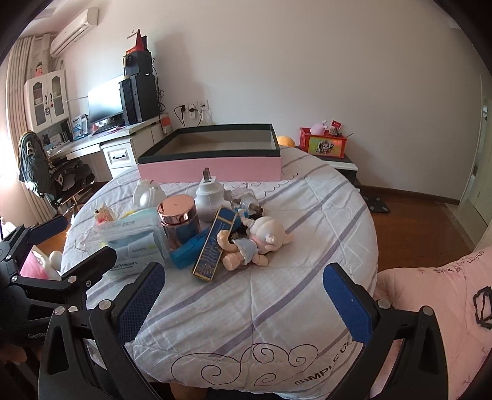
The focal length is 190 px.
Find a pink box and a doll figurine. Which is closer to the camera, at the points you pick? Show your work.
Pink box: at (240, 152), depth ≈ 31.5 cm
Doll figurine: at (267, 235), depth ≈ 18.9 cm
Comparison: 18.9 < 31.5
Answer: doll figurine
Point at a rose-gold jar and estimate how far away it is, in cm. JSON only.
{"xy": [176, 211], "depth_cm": 19.8}
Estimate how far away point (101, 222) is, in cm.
21.6
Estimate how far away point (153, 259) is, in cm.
17.9
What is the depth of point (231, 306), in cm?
15.6
